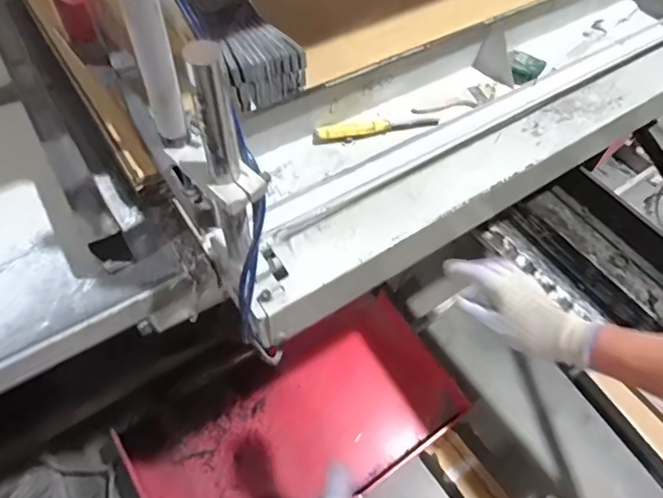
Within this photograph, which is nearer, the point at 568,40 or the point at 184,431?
the point at 568,40

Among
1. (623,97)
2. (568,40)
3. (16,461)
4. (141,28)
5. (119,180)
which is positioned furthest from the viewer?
(16,461)

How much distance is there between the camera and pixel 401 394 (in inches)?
56.38

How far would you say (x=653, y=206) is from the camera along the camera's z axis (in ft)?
6.414

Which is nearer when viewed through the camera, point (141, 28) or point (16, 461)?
point (141, 28)

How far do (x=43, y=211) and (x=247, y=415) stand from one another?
834 millimetres

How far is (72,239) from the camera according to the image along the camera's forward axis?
69.3 centimetres

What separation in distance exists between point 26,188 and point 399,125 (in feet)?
1.940

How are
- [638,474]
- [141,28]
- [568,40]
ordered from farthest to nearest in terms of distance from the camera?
[638,474]
[568,40]
[141,28]

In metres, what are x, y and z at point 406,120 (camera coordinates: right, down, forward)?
(0.133, -0.227, 0.861)

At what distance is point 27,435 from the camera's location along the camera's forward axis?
121.9cm

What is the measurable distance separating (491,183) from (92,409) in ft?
3.797

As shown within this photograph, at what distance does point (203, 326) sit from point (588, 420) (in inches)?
45.06

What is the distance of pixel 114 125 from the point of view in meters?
0.718

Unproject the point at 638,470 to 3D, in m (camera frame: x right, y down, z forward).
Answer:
(0.868, 0.627, 1.359)

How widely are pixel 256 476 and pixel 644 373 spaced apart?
109.2 centimetres

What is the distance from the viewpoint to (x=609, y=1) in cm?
106.5

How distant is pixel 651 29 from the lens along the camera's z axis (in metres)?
1.085

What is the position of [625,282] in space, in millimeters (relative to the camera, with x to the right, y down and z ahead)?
(549, 63, 898)

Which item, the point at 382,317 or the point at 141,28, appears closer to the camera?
the point at 141,28

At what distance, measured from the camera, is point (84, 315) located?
24.65 inches

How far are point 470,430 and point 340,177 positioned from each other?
102.2 cm

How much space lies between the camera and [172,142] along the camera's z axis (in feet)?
1.693
